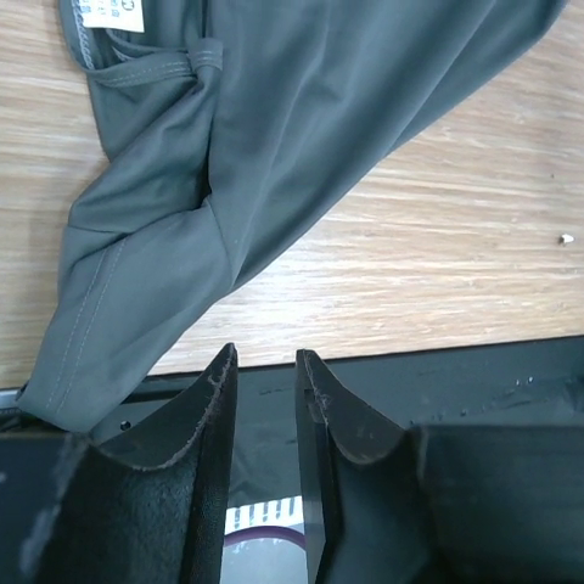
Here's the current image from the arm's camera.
Q: To center the gripper on the grey cloth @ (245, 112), go left or right?
A: left
Q: What's the camera depth reading for the grey cloth (millimeters)?
A: about 279 millimeters
